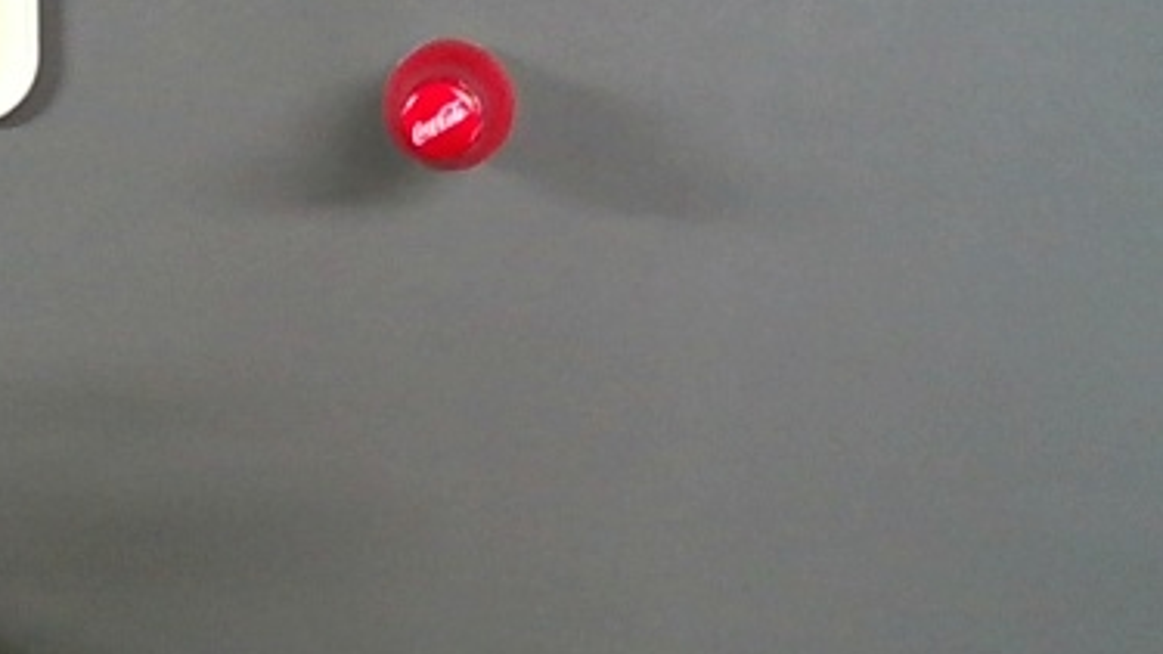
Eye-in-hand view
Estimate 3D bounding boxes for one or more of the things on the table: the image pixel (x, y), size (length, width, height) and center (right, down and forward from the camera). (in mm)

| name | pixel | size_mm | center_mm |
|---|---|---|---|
| red bottle | [454, 103] | [48, 46, 137] | [-54, -95, 497] |

